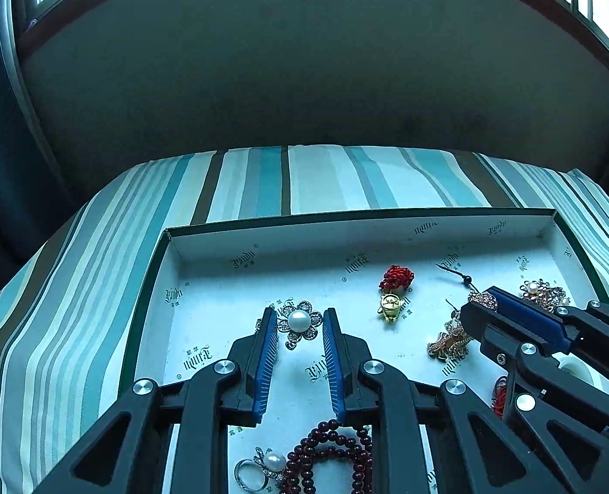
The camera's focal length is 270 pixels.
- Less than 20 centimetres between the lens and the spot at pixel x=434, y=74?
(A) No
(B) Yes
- (A)
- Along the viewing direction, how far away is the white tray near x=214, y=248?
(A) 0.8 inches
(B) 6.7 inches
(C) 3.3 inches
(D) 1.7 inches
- (B)
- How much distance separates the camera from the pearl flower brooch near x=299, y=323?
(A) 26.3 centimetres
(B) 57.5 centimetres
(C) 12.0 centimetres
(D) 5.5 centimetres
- (C)
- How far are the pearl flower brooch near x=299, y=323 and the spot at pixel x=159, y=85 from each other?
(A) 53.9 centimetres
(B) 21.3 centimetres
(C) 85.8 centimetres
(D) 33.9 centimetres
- (A)
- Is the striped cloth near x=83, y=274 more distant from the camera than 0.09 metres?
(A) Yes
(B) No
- (A)
